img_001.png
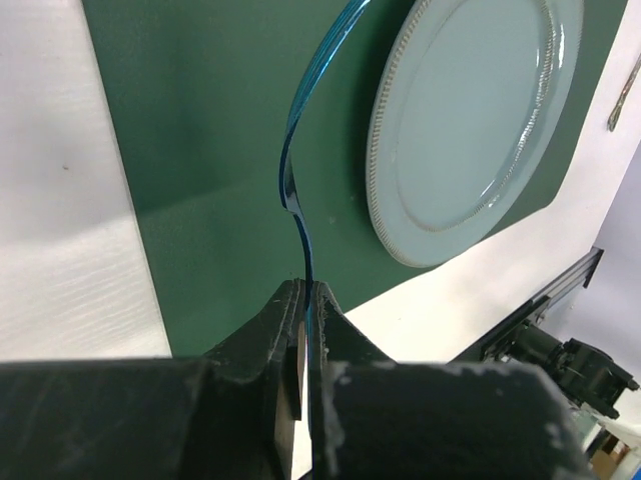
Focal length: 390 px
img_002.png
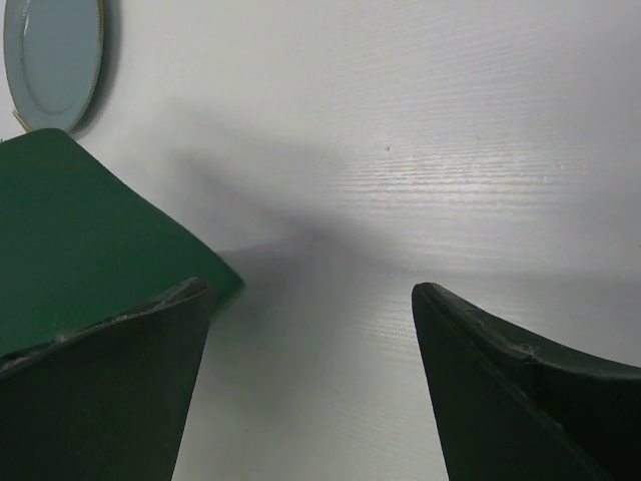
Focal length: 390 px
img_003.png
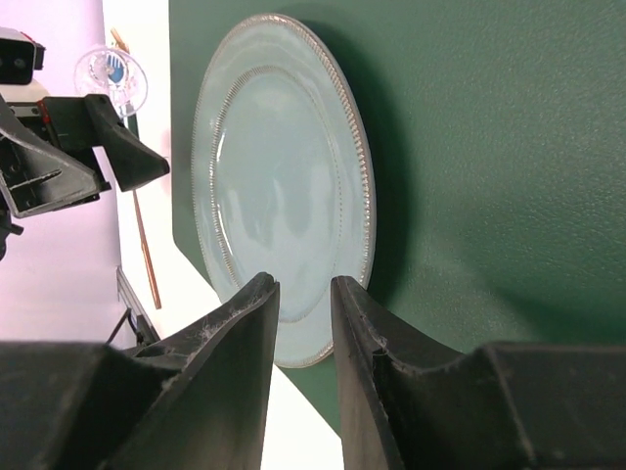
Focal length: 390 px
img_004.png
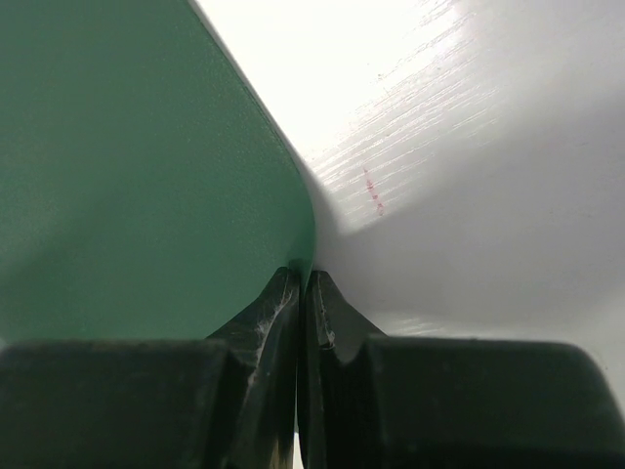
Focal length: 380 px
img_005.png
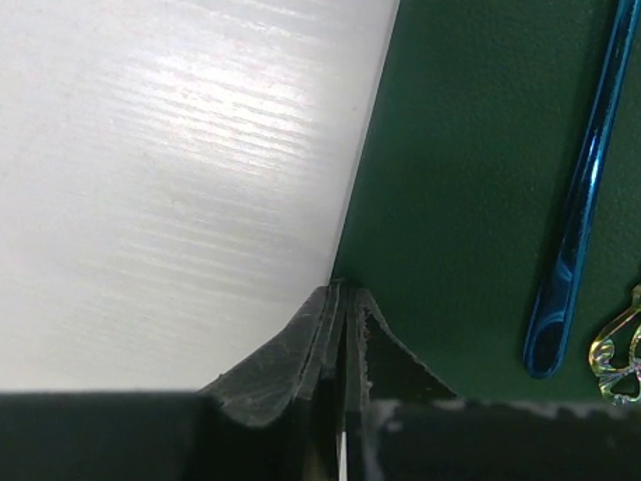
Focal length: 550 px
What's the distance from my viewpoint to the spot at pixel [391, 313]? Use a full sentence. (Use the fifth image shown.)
Looking through the camera, the spot at pixel [391, 313] is about 146 millimeters away.
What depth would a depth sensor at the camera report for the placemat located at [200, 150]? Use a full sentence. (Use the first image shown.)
Looking through the camera, the placemat located at [200, 150] is about 168 millimeters away.
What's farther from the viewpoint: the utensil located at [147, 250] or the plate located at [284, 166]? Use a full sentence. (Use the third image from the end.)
Of the utensil located at [147, 250] and the plate located at [284, 166], the camera is farther from the utensil.
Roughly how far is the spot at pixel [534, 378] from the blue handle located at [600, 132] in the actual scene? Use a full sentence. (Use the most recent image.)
As the crow flies, the spot at pixel [534, 378] to the blue handle located at [600, 132] is 70 millimeters.
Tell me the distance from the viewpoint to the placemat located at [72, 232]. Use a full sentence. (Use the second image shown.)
The estimated depth of the placemat located at [72, 232] from the camera is 216 millimeters.
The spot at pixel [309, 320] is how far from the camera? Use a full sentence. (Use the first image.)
The camera depth at the spot at pixel [309, 320] is 104 millimeters.
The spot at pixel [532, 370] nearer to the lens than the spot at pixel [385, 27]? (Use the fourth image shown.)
Yes.
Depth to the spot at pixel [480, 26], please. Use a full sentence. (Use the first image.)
The camera's distance to the spot at pixel [480, 26] comes out to 232 millimeters.
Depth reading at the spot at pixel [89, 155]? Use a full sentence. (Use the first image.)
The camera depth at the spot at pixel [89, 155] is 143 millimeters.
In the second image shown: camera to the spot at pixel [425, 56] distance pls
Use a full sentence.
The spot at pixel [425, 56] appears at a camera distance of 237 millimeters.
